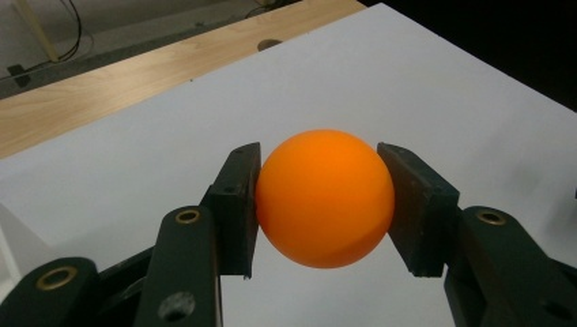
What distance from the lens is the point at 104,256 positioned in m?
0.22

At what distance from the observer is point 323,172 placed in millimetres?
80

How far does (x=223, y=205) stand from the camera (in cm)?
7.5

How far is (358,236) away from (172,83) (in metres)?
0.35

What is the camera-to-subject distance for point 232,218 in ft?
0.25

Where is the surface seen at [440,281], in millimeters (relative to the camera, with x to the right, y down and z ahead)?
(129, 100, 247)

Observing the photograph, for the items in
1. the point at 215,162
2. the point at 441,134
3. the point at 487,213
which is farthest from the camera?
the point at 441,134

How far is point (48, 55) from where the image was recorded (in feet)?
4.17

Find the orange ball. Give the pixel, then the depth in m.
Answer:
(324,198), 0.079 m

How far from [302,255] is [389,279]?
0.625 feet

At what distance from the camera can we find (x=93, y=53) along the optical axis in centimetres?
134.6

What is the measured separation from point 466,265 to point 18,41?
6.191 feet

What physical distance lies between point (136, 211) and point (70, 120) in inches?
6.07

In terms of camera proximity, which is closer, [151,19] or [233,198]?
[233,198]

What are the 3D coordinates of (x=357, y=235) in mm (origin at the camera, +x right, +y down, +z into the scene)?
(19, 20, 81)

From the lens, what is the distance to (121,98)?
34.4 centimetres

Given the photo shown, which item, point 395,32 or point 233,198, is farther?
point 395,32

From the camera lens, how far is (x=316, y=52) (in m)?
0.42
